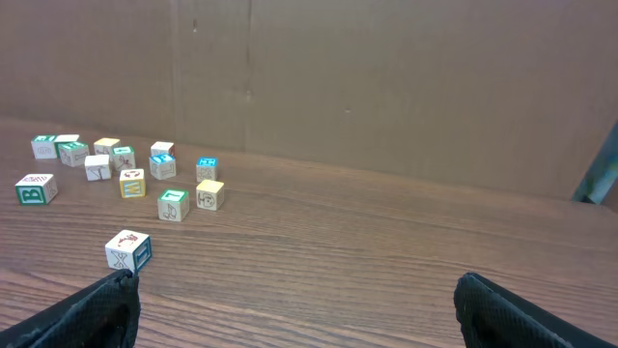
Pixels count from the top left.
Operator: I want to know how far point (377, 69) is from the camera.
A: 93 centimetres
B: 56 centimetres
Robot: B: 56 centimetres
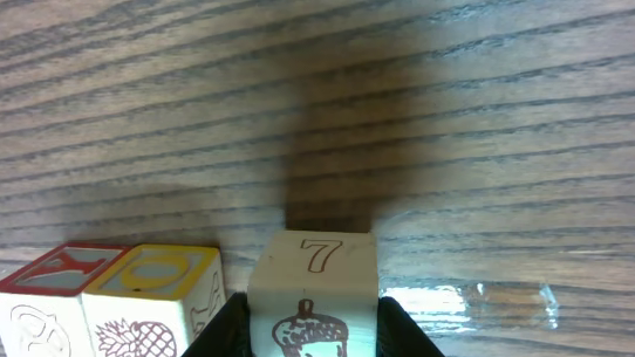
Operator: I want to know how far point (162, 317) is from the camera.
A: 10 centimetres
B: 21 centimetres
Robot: A: 10 centimetres
